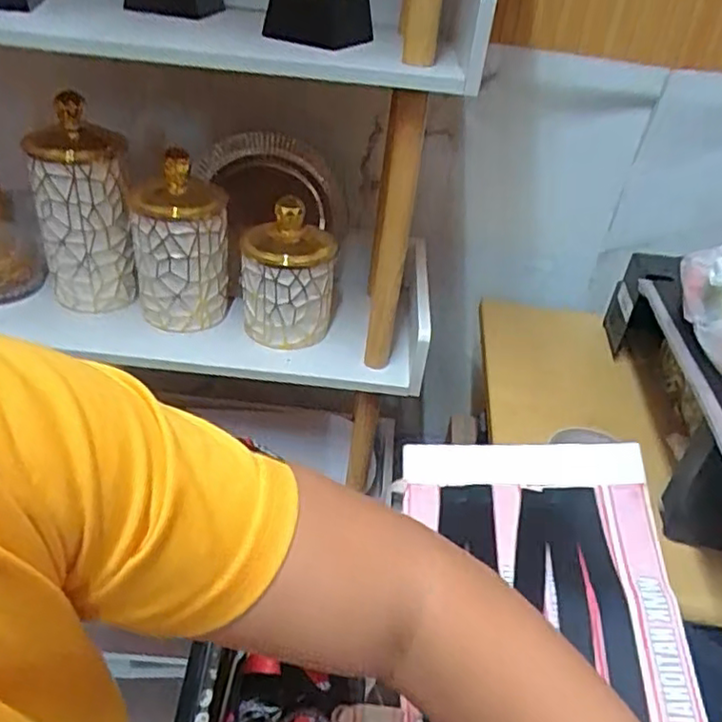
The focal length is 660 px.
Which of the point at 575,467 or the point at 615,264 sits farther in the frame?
the point at 615,264

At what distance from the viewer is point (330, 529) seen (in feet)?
0.976

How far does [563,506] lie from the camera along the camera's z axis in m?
0.567

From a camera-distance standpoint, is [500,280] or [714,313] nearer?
[714,313]

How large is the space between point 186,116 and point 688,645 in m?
0.973

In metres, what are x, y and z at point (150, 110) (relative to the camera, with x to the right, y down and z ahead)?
(-0.348, -0.414, 1.086)

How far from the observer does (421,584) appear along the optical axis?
0.302 meters

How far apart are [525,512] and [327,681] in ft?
1.944

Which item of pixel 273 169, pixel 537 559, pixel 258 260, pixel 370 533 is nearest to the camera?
pixel 370 533

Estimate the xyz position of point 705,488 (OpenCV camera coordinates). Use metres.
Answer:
(0.283, 0.105, 0.542)

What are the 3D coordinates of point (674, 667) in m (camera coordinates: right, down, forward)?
(0.227, 0.222, 0.477)

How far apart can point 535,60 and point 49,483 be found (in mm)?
907

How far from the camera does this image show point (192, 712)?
33.09 inches

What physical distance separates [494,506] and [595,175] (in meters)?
0.621

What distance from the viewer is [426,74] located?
0.565 metres

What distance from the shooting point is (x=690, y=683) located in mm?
470

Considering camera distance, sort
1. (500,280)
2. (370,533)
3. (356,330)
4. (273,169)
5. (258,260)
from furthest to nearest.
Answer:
(500,280) > (273,169) > (356,330) > (258,260) > (370,533)

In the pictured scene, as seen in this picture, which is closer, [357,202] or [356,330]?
[356,330]

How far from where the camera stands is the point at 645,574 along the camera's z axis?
519mm

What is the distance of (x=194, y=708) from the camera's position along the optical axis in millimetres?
844

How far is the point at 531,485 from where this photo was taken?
58.6 cm

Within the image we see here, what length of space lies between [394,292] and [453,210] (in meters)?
0.275

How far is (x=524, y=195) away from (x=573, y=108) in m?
0.213
